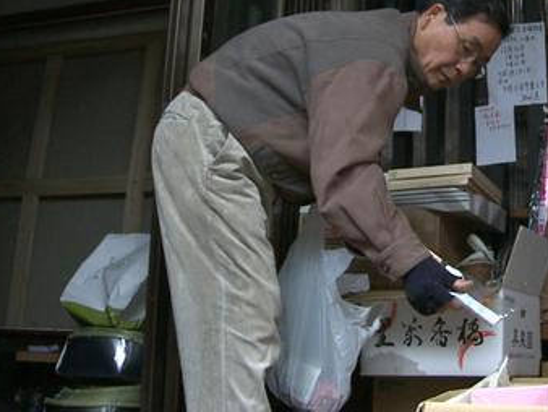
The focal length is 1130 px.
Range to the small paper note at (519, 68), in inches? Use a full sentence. The distance from the camera to the small paper note at (519, 68) is 142.3 inches.
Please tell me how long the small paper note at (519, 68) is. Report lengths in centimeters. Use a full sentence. Lengthwise, the small paper note at (519, 68) comes in at around 27.4 centimeters.
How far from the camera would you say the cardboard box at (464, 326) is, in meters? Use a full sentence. The z-distance from the camera to the cardboard box at (464, 326) is 2.769 meters.
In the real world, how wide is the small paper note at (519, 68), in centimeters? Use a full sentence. From the image, the width of the small paper note at (519, 68) is estimated at 18.7 centimeters.
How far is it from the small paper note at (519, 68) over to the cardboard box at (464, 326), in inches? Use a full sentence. As the crow flies, the small paper note at (519, 68) to the cardboard box at (464, 326) is 43.5 inches.
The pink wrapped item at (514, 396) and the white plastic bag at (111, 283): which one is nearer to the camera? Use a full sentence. Weighing the pink wrapped item at (514, 396) against the white plastic bag at (111, 283) for camera distance, the nearer is the pink wrapped item.
